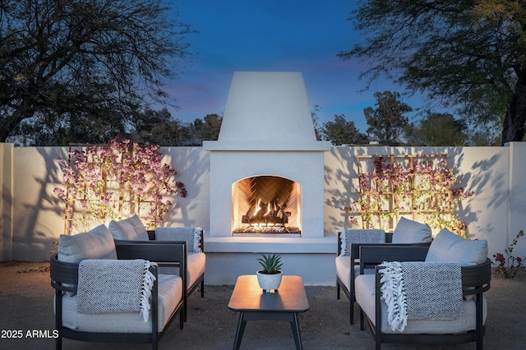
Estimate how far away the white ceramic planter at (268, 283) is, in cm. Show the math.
Edge pixels: (256, 277), (282, 277)
Physical span ≈ 19.5 cm
Apparent span = 282 - 256 = 26 px
Focal length ≈ 420 px
Distance = focal length · physical span / apparent span = 420 · 19.5 / 26 = 315.0 cm
